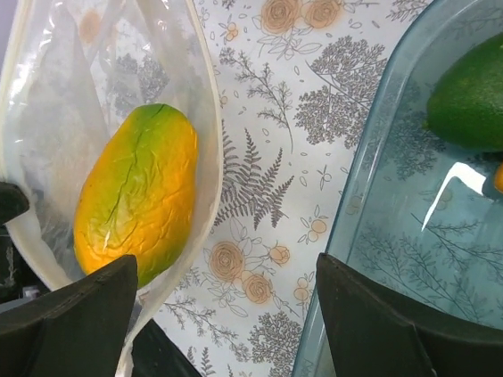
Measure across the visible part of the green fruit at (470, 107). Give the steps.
Actual span: about 5.5 cm
Opposite edges: (470, 51), (470, 148)
Span in the image = 148 - 51 = 97 px
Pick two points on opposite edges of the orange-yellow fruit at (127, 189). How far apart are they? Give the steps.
Actual span: about 5.6 cm
Opposite edges: (87, 179), (193, 206)
Span in the image = sqrt((193 - 87)^2 + (206 - 179)^2) = 109 px
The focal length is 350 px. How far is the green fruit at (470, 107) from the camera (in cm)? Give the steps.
Distance from the camera = focal length * actual span / span in the image = 350 * 5.5 / 97 = 19.8 cm
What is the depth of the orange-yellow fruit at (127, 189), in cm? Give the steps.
Distance from the camera = focal length * actual span / span in the image = 350 * 5.6 / 109 = 18.0 cm
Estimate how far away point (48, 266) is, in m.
0.17
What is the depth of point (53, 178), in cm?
15.5
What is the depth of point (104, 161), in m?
0.18
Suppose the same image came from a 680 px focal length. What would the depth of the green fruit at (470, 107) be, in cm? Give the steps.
Distance from the camera = focal length * actual span / span in the image = 680 * 5.5 / 97 = 38.6 cm
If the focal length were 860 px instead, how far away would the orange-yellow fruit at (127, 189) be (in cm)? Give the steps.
Distance from the camera = focal length * actual span / span in the image = 860 * 5.6 / 109 = 44.2 cm
